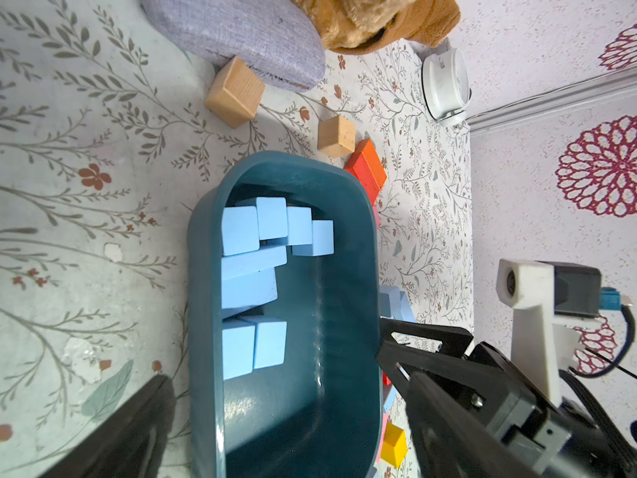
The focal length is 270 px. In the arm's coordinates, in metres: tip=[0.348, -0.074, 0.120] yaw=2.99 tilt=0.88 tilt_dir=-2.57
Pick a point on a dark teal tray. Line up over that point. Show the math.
Dark teal tray: at (289, 420)
Going straight down, the gripper lands at: (177, 325)
Offset right in the picture ≈ 0.096 m
Offset up in the picture ≈ -0.093 m
Picture right, in the arm's axes = (cos(yaw), sin(yaw)) = (cos(2.99), sin(2.99)) = (-0.989, 0.151)
Picture up, in the arm's axes = (-sin(yaw), cos(yaw)) = (-0.151, -0.989)
Move = offset right × picture right + offset up × picture up = 0.096 × (-0.989, 0.151) + (-0.093) × (-0.151, -0.989) = (-0.081, 0.106) m
New position = tip + move = (0.348, -0.074) + (-0.081, 0.106) = (0.267, 0.032) m
Length of the move = √((-0.081)² + 0.106²) = 0.133 m
Lined up before moving (within 0.02 m)? 0.133 ≥ 0.02, so no
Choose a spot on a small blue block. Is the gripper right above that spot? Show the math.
Small blue block: at (270, 206)
Going straight down, the gripper lands at: (177, 325)
Offset right in the picture ≈ 0.048 m
Offset up in the picture ≈ 0.077 m
Picture right, in the arm's axes = (cos(yaw), sin(yaw)) = (cos(2.99), sin(2.99)) = (-0.989, 0.151)
Picture up, in the arm's axes = (-sin(yaw), cos(yaw)) = (-0.151, -0.989)
Move = offset right × picture right + offset up × picture up = 0.048 × (-0.989, 0.151) + 0.077 × (-0.151, -0.989) = (-0.059, -0.069) m
New position = tip + move = (0.348, -0.074) + (-0.059, -0.069) = (0.289, -0.143) m
Length of the move = √((-0.059)² + (-0.069)²) = 0.091 m
Lined up (within 0.02 m)? 0.091 ≥ 0.02, so no
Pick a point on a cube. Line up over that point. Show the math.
Cube: at (233, 98)
Going straight down, the gripper lands at: (177, 325)
Offset right in the picture ≈ 0.026 m
Offset up in the picture ≈ 0.150 m
Picture right, in the arm's axes = (cos(yaw), sin(yaw)) = (cos(2.99), sin(2.99)) = (-0.989, 0.151)
Picture up, in the arm's axes = (-sin(yaw), cos(yaw)) = (-0.151, -0.989)
Move = offset right × picture right + offset up × picture up = 0.026 × (-0.989, 0.151) + 0.150 × (-0.151, -0.989) = (-0.048, -0.144) m
New position = tip + move = (0.348, -0.074) + (-0.048, -0.144) = (0.300, -0.218) m
Length of the move = √((-0.048)² + (-0.144)²) = 0.152 m
Lined up before moving (within 0.02 m)? 0.152 ≥ 0.02, so no
